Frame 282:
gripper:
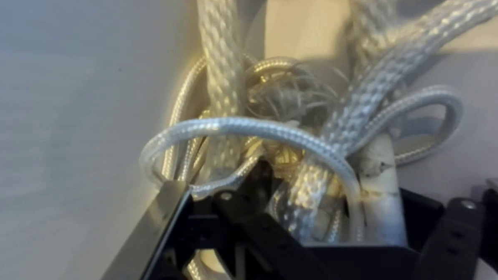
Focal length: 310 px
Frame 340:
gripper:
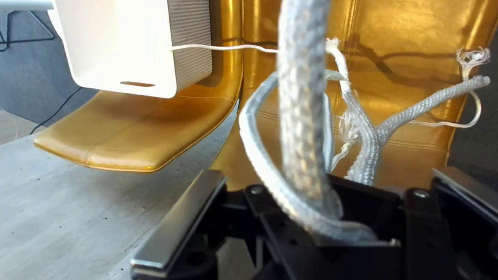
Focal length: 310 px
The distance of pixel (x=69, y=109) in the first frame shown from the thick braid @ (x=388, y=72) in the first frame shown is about 4.7 inches.
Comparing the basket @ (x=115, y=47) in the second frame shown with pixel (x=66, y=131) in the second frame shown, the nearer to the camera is pixel (x=66, y=131) in the second frame shown.
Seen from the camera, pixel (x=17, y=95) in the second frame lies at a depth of 90.8 inches.
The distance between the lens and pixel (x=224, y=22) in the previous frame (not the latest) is 5.3 inches.
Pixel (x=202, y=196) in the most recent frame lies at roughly 4.8 inches from the camera.
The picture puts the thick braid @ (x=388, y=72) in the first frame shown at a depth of 4.6 inches.
